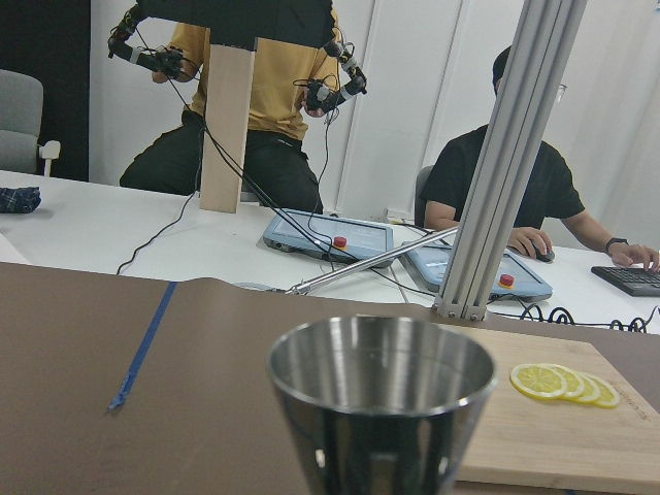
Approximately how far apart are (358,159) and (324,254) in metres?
1.601

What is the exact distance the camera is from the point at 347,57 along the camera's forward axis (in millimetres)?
1168

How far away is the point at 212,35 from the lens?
107.6 centimetres

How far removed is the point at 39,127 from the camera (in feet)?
6.827

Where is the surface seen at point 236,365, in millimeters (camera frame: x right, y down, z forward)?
(-98, 121, 502)

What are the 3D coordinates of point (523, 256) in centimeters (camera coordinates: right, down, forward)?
(53.4, 1.7, 132.9)

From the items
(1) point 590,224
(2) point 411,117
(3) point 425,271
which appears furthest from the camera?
(2) point 411,117

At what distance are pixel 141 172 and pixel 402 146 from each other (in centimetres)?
155.3

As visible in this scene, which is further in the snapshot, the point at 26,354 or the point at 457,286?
the point at 457,286

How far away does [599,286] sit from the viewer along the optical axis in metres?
1.208

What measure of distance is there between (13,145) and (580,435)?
2.277m

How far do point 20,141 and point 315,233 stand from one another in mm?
1612

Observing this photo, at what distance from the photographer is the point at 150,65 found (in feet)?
4.420

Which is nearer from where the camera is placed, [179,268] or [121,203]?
[179,268]

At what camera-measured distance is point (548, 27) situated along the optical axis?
0.538 metres

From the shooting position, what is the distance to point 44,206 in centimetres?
106.3

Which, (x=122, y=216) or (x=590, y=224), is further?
(x=590, y=224)

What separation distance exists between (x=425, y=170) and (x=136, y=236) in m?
1.035

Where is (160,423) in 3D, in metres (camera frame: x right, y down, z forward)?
(-0.146, 0.149, 0.412)

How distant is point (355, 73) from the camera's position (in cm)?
117.6

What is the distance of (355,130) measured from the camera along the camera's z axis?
8.170 feet

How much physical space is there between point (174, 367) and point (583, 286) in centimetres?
105.4

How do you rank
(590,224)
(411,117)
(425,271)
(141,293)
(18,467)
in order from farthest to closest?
(411,117) → (590,224) → (425,271) → (141,293) → (18,467)
